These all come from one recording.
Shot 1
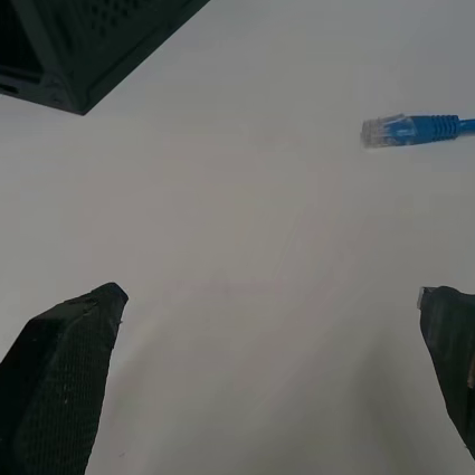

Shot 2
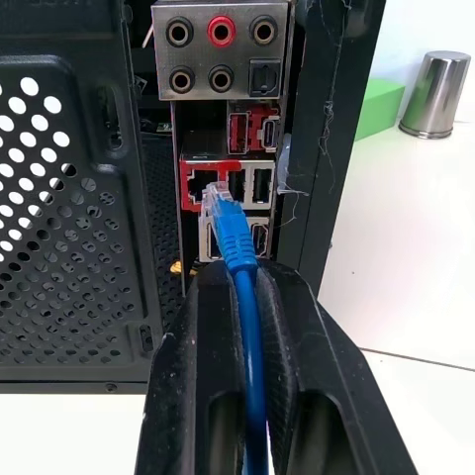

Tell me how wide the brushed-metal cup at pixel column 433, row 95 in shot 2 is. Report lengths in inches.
That'd be about 2.0 inches.
